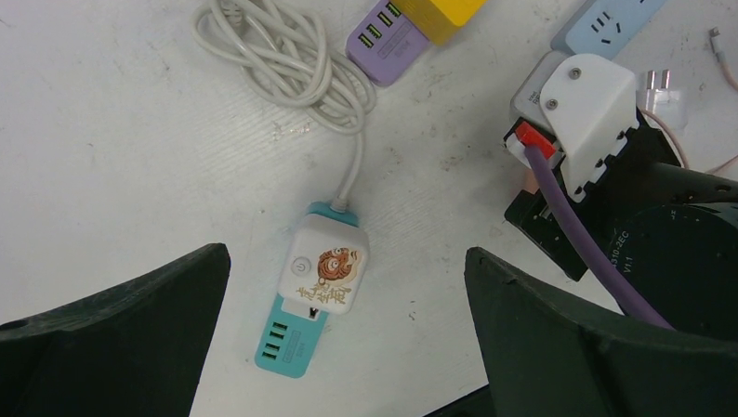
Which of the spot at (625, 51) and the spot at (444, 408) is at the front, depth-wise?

spot at (625, 51)

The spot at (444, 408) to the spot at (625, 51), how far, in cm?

38.4

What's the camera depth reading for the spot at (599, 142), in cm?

21.5

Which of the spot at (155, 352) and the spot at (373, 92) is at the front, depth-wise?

spot at (155, 352)

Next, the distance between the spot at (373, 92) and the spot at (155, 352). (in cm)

28.5

